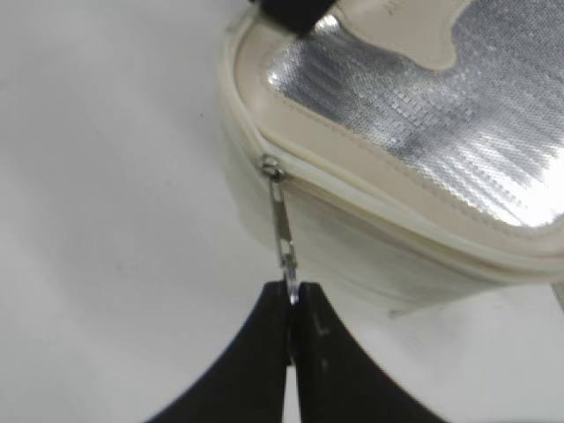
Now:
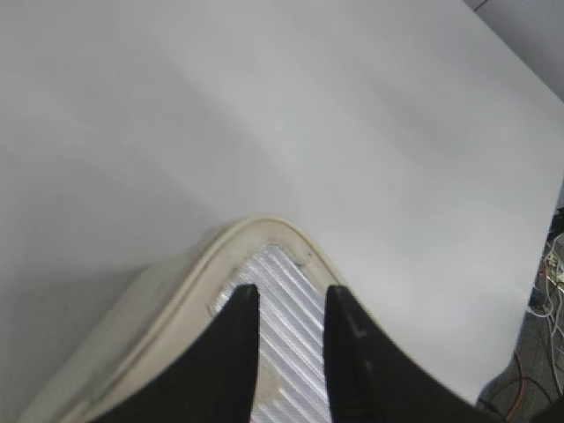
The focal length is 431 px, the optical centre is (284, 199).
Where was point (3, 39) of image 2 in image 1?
out of view
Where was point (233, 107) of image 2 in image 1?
out of view
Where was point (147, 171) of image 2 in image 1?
out of view
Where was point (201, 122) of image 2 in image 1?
out of view
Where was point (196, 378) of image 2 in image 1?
on the gripper
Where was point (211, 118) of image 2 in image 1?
out of view
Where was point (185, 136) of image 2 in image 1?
out of view
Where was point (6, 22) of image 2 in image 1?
out of view
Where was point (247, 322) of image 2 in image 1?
on the gripper
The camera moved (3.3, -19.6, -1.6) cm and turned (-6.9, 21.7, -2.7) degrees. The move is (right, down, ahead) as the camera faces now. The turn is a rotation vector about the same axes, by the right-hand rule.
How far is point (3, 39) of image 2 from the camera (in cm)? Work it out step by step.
In image 1: out of view, so can't triangulate
Depth: about 23.4 cm
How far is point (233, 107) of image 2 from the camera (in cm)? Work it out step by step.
In image 1: out of view, so can't triangulate
Depth: about 27.6 cm
